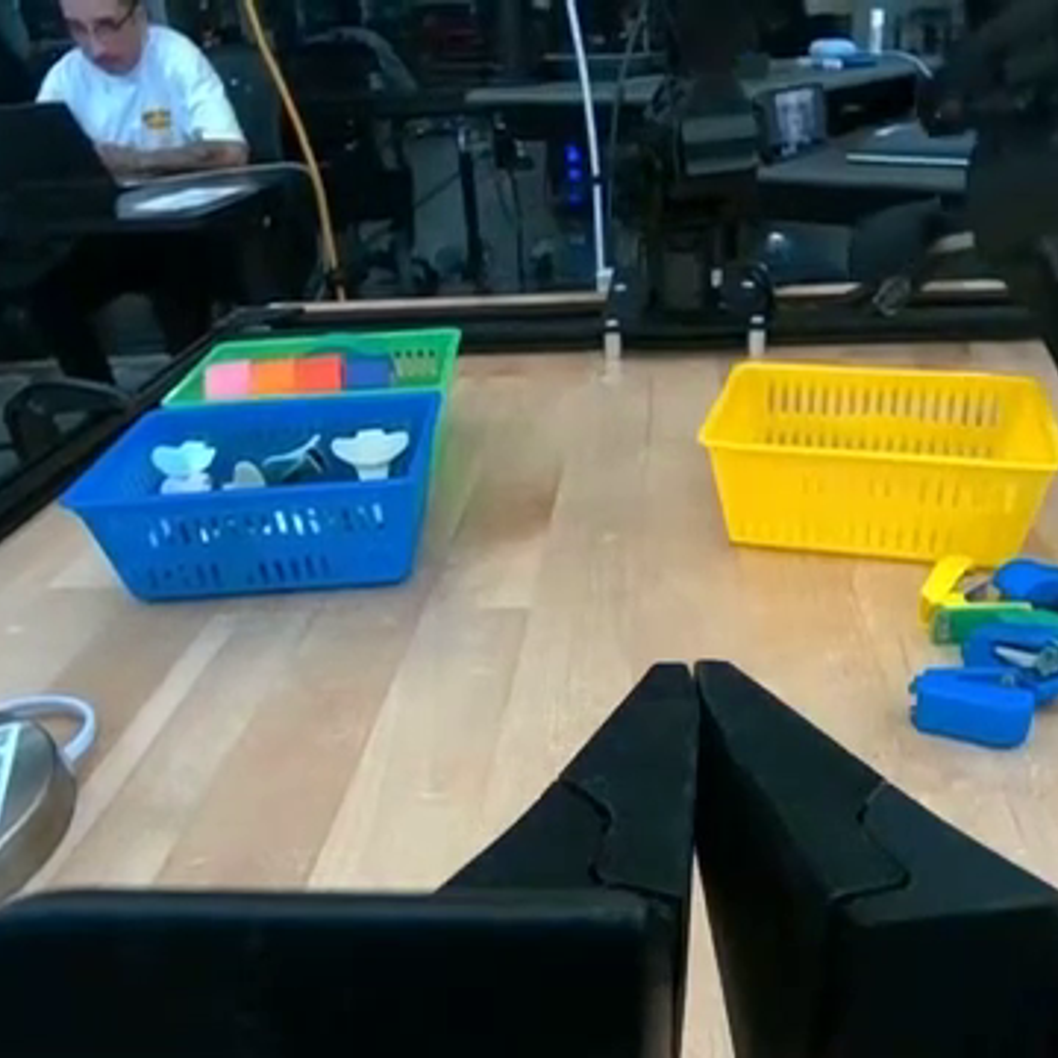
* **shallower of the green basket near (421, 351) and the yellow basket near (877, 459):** The yellow basket
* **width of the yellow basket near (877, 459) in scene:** 5.5 in
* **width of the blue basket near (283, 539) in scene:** 5.8 in
